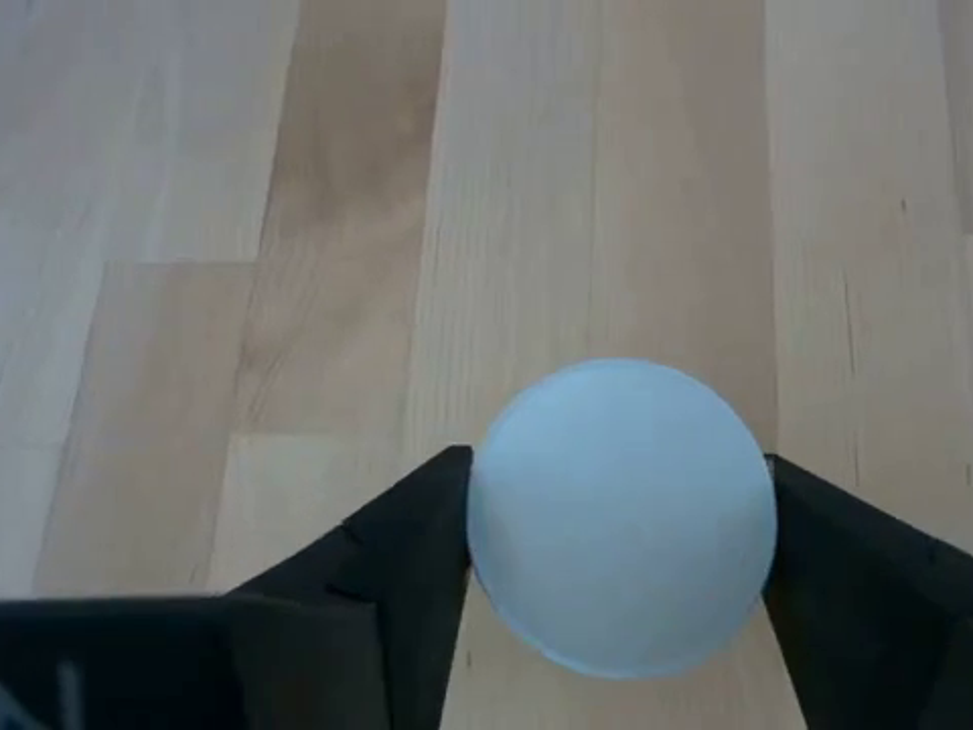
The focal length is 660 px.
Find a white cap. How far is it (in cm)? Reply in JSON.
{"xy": [621, 524], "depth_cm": 9.3}
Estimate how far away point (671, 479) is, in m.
0.094
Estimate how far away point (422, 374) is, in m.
0.172
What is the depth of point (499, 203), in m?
0.181
